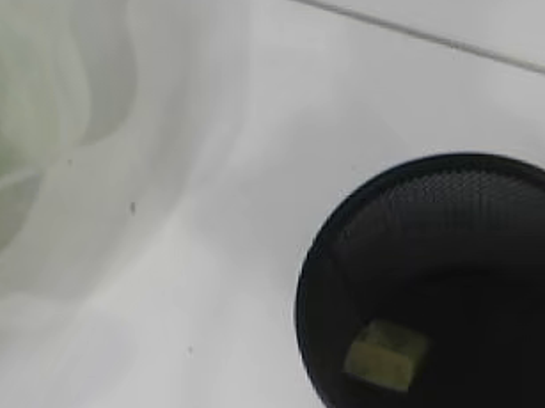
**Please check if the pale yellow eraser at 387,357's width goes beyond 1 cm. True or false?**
True

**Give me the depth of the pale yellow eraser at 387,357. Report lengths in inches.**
11.0 in

